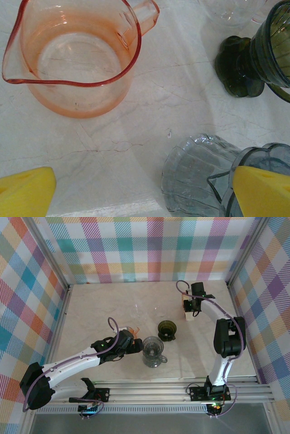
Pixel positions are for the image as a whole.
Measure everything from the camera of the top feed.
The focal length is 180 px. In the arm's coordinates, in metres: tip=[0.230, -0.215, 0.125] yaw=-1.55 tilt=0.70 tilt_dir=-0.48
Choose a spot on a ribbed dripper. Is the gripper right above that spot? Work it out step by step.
Ribbed dripper: pixel (199, 177)
Spot straight below the gripper: (105, 155)
Gap right in the image ≈ 0.073 m
Gap up in the image ≈ -0.017 m
Image right, in the arm's axes = (cos(yaw), sin(yaw)) = (cos(-1.55), sin(-1.55)) = (0.021, -1.000)
Image up, in the arm's axes = (-sin(yaw), cos(yaw)) = (1.000, 0.021)
Move = gap right × image right + gap up × image up = 0.073 × (0.021, -1.000) + (-0.017) × (1.000, 0.021) = (-0.015, -0.073) m
New position = tip + move = (0.230, -0.215) + (-0.015, -0.073) = (0.215, -0.288) m
Length of the move = √((-0.015)² + (-0.073)²) = 0.075 m
Lined up (within 0.02 m)? 0.075 ≥ 0.02, so no
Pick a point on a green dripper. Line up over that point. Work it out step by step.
Green dripper: pixel (254, 59)
Spot straight below the gripper: (105, 155)
Gap right in the image ≈ 0.156 m
Gap up in the image ≈ 0.107 m
Image right, in the arm's axes = (cos(yaw), sin(yaw)) = (cos(-1.55), sin(-1.55)) = (0.021, -1.000)
Image up, in the arm's axes = (-sin(yaw), cos(yaw)) = (1.000, 0.021)
Move = gap right × image right + gap up × image up = 0.156 × (0.021, -1.000) + 0.107 × (1.000, 0.021) = (0.110, -0.154) m
New position = tip + move = (0.230, -0.215) + (0.110, -0.154) = (0.340, -0.369) m
Length of the move = √(0.110² + (-0.154)²) = 0.189 m
Lined up already (within 0.02 m)? 0.189 ≥ 0.02, so no
